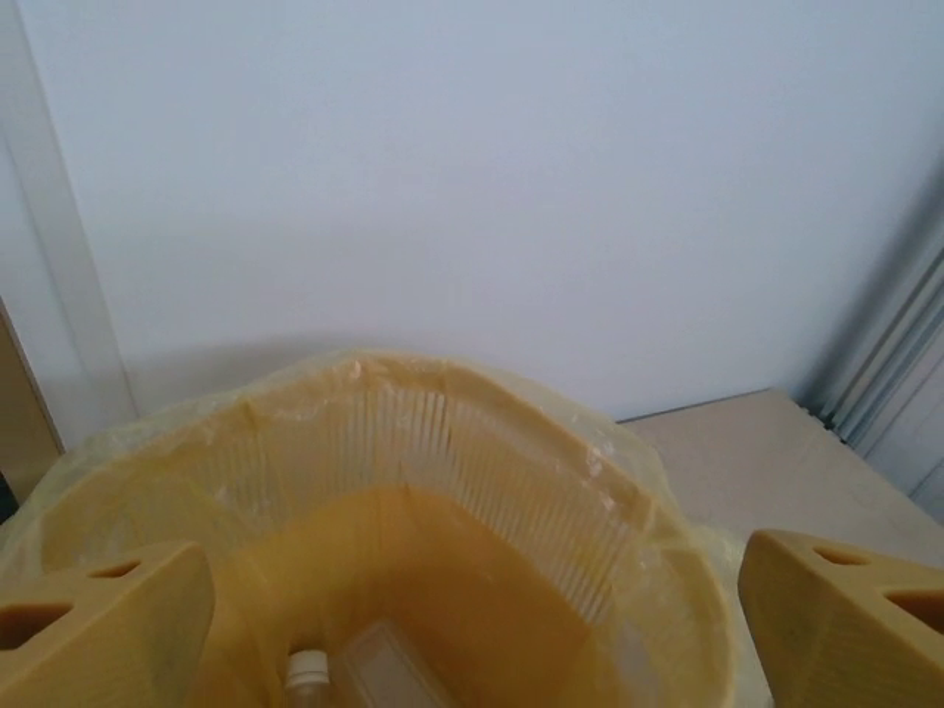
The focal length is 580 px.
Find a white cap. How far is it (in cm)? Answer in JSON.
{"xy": [306, 664], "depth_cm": 41.5}
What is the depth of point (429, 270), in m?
0.534
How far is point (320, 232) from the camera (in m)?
0.474
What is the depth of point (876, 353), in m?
0.803
